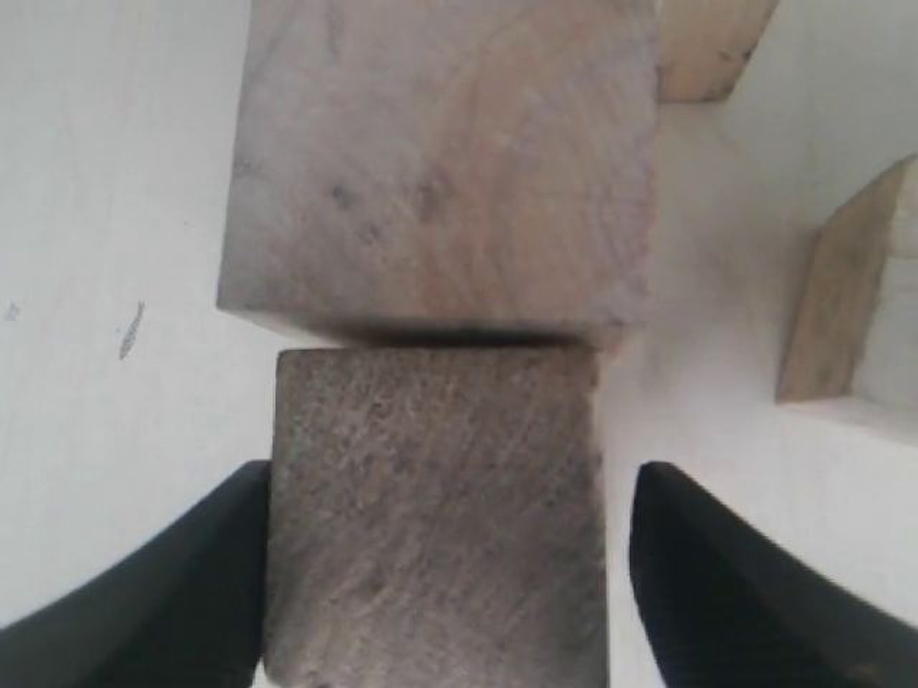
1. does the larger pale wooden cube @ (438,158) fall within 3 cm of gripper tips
No
